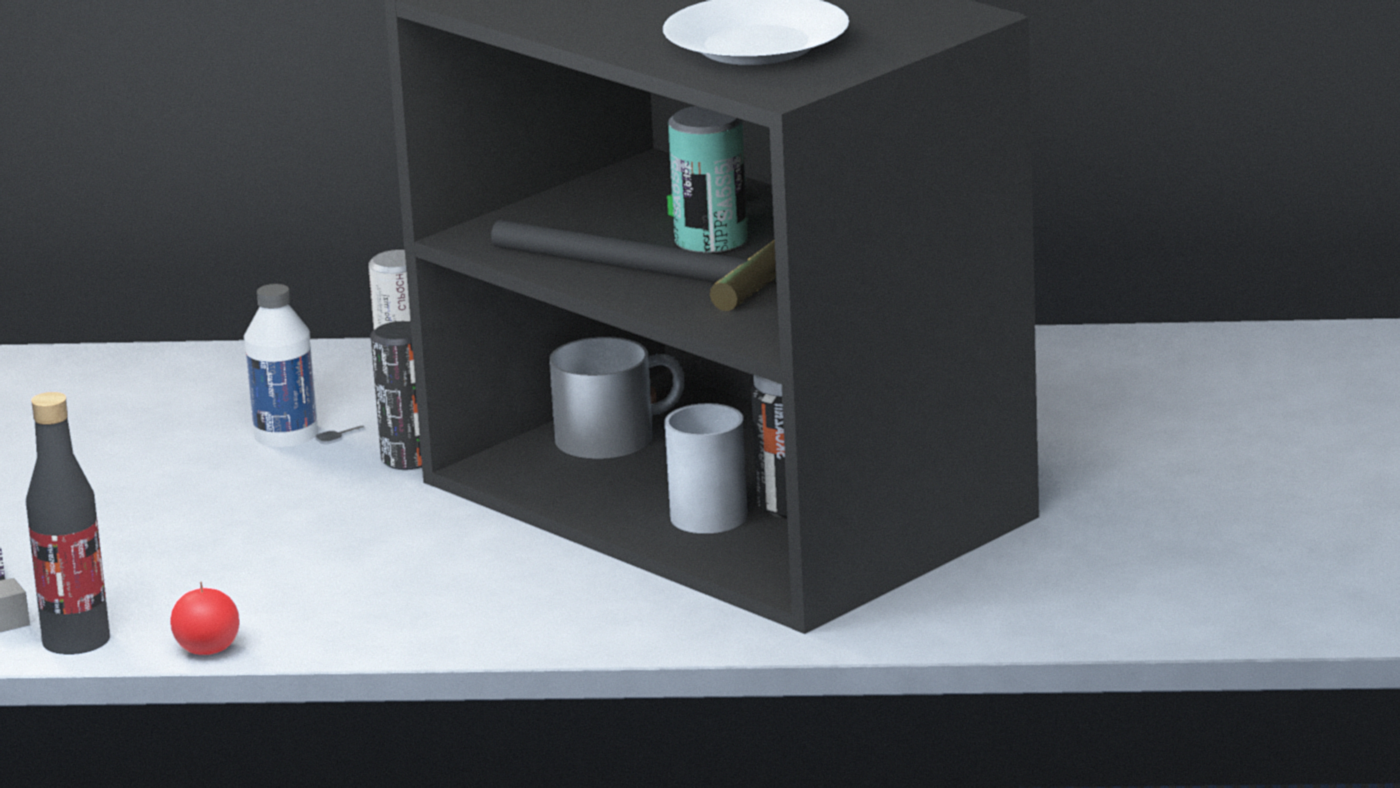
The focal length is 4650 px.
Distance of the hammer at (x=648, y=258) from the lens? Maybe 4.14 m.
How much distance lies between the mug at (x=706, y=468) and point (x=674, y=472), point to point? Approximately 0.03 m.
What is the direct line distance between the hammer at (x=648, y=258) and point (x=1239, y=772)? Just about 1.23 m.
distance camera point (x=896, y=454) 4.05 m, roughly.
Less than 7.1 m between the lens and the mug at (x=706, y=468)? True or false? true
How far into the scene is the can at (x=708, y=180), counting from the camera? Roughly 4.15 m.
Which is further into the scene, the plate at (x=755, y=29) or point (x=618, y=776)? It would be point (x=618, y=776).
